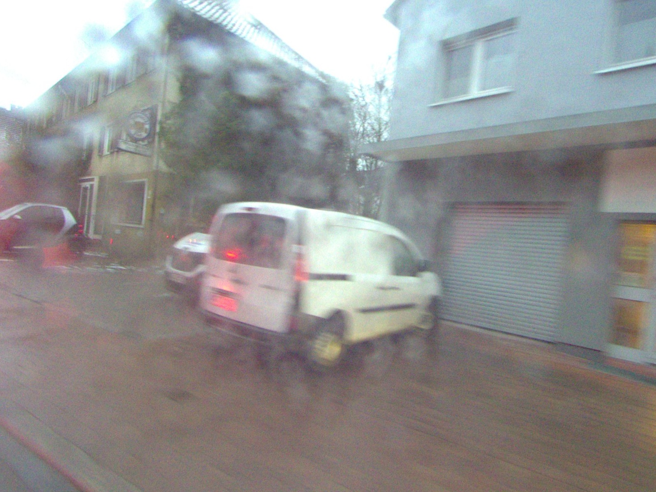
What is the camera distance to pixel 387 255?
17.6 feet

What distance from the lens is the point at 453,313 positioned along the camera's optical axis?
801 cm

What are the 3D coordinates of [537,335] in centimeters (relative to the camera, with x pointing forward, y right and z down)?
(686, 362, 148)

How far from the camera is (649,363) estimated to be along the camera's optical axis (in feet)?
18.5

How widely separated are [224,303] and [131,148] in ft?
33.6

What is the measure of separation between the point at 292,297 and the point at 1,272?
27.0 feet

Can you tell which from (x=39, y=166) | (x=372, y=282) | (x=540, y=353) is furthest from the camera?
(x=39, y=166)

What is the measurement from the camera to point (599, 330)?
592 cm

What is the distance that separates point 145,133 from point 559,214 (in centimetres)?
1203

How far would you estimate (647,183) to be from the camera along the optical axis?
5661 mm

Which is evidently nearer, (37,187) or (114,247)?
(114,247)

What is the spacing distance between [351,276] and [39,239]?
1098 cm

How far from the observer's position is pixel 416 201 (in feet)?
27.4

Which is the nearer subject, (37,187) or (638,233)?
(638,233)

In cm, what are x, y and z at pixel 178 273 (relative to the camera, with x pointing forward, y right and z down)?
(703, -258, 46)

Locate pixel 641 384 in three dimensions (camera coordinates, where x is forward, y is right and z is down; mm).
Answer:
(5147, 4098, 1739)

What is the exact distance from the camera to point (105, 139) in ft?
57.4

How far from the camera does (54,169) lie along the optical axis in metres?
17.0

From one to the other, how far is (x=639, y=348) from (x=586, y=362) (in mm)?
754

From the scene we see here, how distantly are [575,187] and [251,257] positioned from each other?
516 cm

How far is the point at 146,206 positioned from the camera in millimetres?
13741

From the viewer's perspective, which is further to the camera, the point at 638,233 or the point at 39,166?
the point at 39,166

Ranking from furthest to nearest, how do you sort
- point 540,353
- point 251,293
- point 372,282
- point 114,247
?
point 114,247 → point 540,353 → point 372,282 → point 251,293
